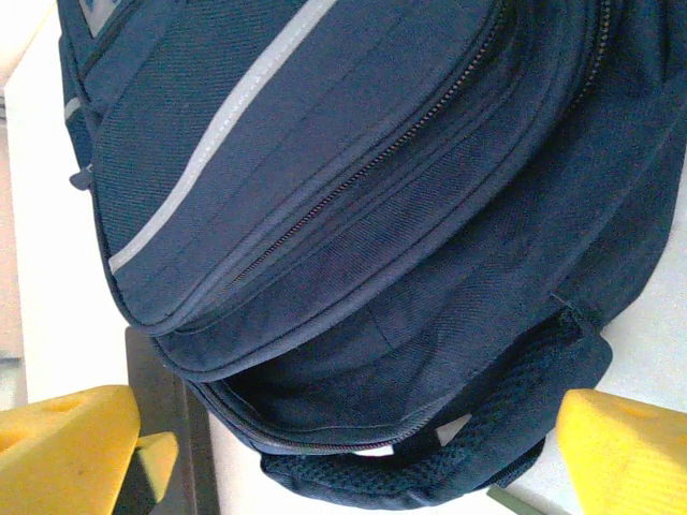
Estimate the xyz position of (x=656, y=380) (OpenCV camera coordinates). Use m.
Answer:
(0.115, 0.045, 0.152)

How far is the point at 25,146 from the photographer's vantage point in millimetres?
605

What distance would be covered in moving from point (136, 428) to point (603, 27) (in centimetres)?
17.1

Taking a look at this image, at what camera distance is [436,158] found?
0.434 ft

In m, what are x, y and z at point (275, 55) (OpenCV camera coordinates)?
(-0.024, -0.075, 0.157)

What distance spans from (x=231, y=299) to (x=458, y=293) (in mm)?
98

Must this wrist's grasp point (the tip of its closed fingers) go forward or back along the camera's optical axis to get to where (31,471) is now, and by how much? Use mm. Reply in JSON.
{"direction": "back", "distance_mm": 29}

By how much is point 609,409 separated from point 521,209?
0.068 meters

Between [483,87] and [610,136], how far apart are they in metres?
0.042

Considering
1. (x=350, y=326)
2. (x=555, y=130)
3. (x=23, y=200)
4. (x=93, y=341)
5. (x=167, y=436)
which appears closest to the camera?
(x=555, y=130)

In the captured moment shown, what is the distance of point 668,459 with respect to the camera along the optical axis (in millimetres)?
64

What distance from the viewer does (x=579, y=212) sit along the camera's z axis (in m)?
0.126

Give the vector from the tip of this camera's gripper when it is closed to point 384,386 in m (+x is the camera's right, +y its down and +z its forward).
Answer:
(0.015, 0.015, 0.064)

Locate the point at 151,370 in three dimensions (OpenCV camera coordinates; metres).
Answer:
(-0.149, 0.091, 0.332)

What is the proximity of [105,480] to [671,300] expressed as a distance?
0.180 metres

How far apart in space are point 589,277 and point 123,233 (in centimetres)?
22.3

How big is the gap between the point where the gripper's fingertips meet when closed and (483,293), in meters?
0.065

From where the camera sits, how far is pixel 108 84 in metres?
0.270

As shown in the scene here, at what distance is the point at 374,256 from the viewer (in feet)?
0.472

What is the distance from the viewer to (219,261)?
17.7 cm

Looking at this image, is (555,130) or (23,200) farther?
(23,200)

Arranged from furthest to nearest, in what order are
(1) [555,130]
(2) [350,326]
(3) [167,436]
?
(3) [167,436]
(2) [350,326]
(1) [555,130]

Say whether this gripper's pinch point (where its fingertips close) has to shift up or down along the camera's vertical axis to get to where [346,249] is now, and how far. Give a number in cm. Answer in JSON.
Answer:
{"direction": "up", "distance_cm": 3.6}

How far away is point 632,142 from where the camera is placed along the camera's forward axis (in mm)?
126

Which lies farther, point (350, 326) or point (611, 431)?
point (350, 326)

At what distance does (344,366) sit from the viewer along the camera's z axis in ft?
0.556
